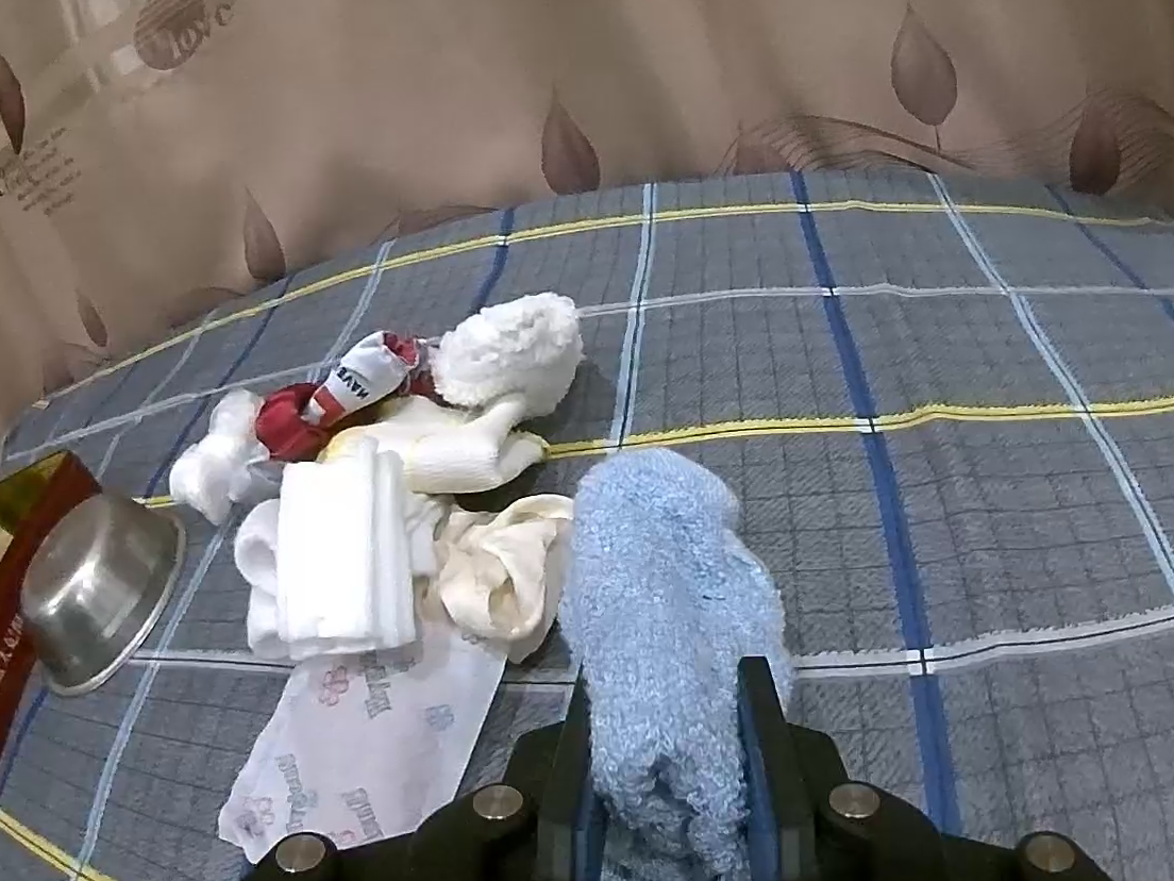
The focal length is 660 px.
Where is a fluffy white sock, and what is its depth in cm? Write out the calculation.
Pixel: (513, 349)
Endpoints: (431, 372), (582, 347)
Apparent span = √((582 - 431)² + (372 - 347)²) = 153 px
Real span ≈ 6.3 cm
Distance = focal length × real span / apparent span = 660 × 6.3 / 153 = 27.2 cm
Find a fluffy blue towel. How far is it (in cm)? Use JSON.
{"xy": [666, 594], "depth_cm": 11.0}
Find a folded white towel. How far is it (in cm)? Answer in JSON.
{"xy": [337, 553], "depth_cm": 17.4}
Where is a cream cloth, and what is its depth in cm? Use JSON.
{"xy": [507, 574], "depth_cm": 19.6}
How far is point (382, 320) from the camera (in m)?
0.397
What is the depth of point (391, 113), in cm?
39.2
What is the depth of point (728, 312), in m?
0.330
